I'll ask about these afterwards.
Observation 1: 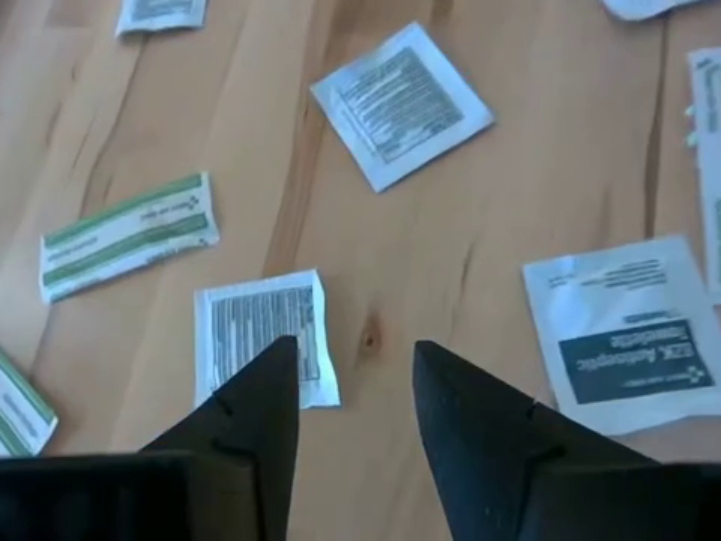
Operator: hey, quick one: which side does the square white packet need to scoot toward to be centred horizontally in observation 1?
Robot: Left.
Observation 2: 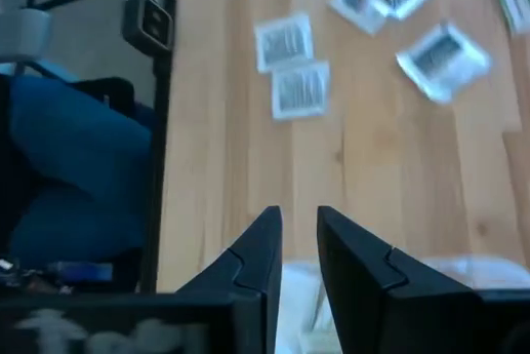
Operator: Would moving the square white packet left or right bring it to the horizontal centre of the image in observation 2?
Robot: Left.
